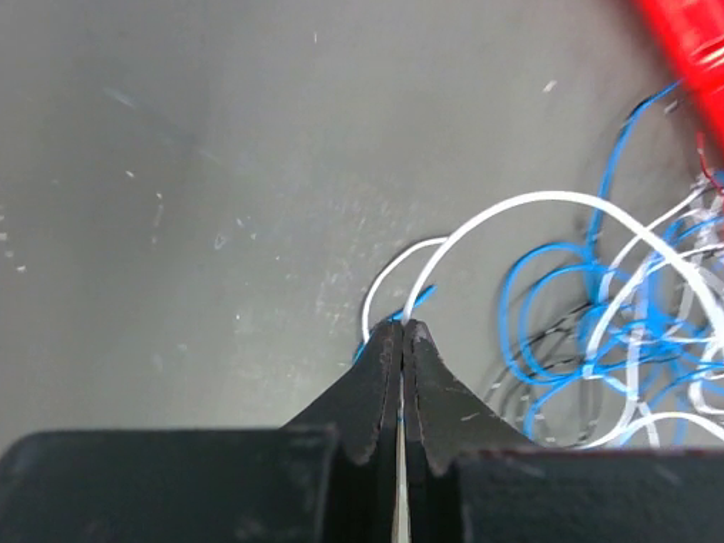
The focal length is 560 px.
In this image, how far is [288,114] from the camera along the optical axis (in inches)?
8.64

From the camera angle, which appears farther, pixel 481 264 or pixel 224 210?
pixel 481 264

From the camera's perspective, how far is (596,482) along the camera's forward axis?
31 mm

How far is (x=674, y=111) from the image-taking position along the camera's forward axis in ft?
0.952

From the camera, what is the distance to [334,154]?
0.229 metres

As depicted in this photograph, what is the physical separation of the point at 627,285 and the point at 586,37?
135 mm

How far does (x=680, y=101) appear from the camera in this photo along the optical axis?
0.290 m

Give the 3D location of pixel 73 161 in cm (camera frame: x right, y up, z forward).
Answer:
(-10.0, 3.8, 19.8)

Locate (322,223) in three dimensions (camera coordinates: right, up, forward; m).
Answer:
(-0.016, 0.020, 0.234)

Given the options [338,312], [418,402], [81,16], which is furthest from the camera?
[338,312]

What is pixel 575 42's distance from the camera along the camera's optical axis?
0.258 meters

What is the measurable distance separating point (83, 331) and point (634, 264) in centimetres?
27.2

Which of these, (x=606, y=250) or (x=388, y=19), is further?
(x=606, y=250)

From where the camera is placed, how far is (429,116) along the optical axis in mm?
240

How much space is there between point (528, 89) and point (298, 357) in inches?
6.36

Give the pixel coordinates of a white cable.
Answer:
[536,195]

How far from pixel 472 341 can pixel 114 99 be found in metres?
0.185

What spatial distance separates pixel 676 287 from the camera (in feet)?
1.041
